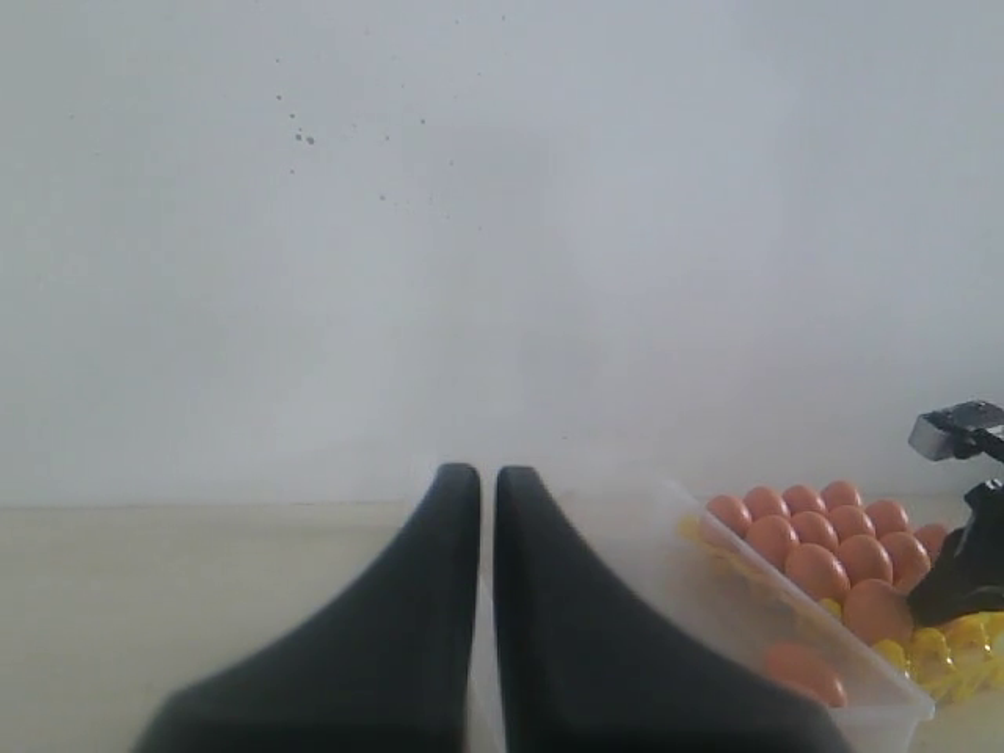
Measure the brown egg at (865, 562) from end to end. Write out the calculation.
Actual span: about 2.9 cm
Endpoints: (853, 537), (874, 578)
Span in the image = sqrt((874 - 853)^2 + (578 - 537)^2) = 46 px
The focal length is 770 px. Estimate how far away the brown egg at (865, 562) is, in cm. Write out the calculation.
Distance from the camera = focal length * actual span / span in the image = 770 * 2.9 / 46 = 48.5 cm
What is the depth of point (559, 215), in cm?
64.2
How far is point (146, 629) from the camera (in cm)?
49.1
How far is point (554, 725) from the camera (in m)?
0.051
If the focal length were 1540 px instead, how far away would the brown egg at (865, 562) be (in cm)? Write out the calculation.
Distance from the camera = focal length * actual span / span in the image = 1540 * 2.9 / 46 = 97.1 cm
